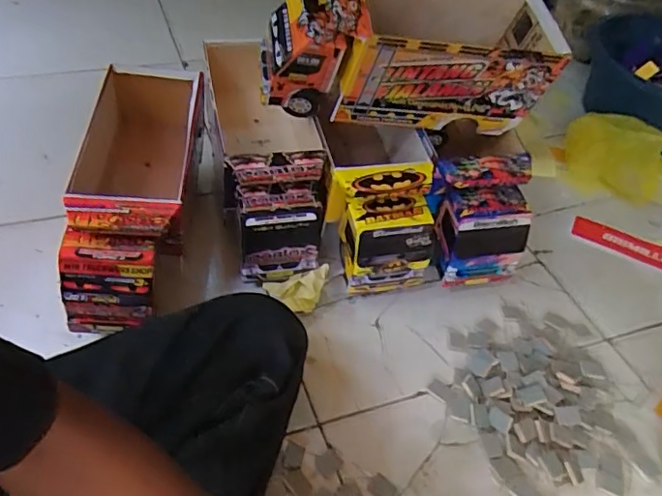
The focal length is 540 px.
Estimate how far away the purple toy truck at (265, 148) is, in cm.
76.8
